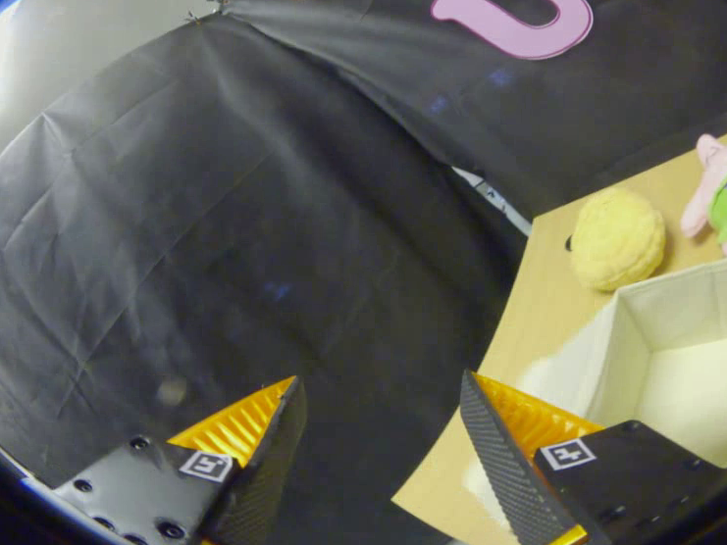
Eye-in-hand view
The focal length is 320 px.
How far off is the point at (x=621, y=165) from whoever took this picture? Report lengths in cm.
about 52.8cm
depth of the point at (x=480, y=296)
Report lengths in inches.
about 29.2in
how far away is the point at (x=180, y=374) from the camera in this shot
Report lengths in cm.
about 50.8cm
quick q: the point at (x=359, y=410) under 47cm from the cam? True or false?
false
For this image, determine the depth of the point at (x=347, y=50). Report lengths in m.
about 0.655m
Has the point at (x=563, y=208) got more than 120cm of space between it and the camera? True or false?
false
